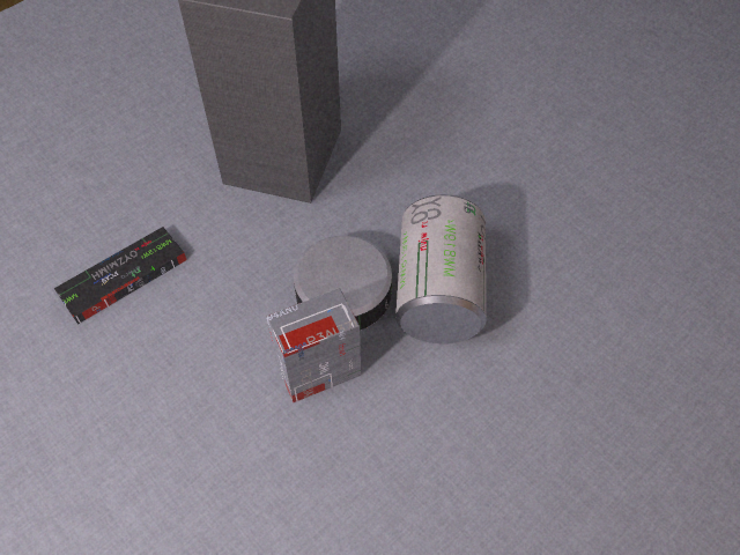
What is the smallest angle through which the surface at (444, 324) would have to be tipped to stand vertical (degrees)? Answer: 0 deg
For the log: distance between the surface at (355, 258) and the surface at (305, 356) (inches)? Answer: 4.9in
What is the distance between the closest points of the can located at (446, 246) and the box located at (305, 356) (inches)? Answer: 1.6in
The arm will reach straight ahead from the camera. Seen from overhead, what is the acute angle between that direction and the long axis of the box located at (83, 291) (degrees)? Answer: 52 deg
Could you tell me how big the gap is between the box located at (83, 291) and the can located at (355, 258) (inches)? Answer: 4.2in
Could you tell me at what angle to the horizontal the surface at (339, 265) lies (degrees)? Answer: 0 deg
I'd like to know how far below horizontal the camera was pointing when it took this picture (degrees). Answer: 56 deg
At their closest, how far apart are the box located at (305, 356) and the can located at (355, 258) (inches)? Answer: 0.2in
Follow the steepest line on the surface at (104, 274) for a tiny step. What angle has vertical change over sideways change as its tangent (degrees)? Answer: 0 deg
